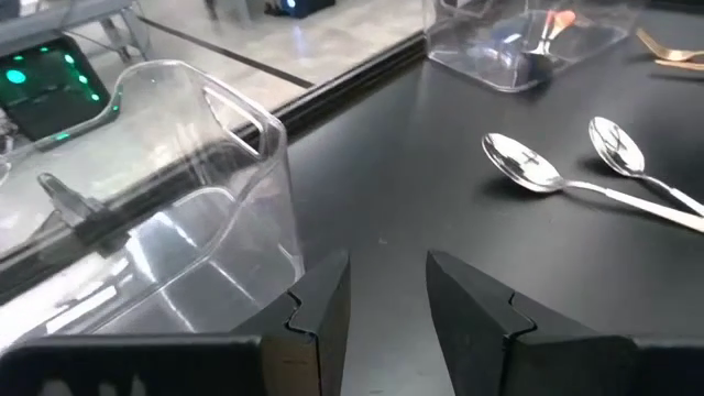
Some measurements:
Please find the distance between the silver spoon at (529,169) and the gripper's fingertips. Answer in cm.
Around 19.8 cm to the silver spoon at (529,169).
